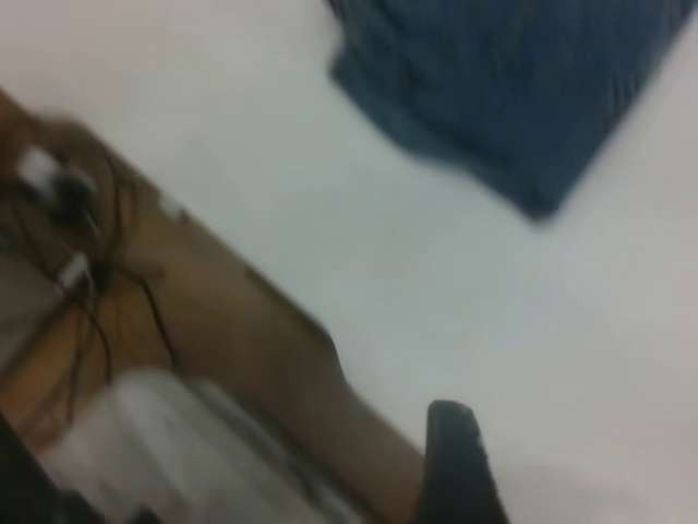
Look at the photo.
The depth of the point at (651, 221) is 51.0 cm.
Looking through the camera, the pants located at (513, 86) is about 54.0 cm away.
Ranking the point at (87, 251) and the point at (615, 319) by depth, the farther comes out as the point at (87, 251).
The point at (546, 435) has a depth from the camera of 48.6 cm.
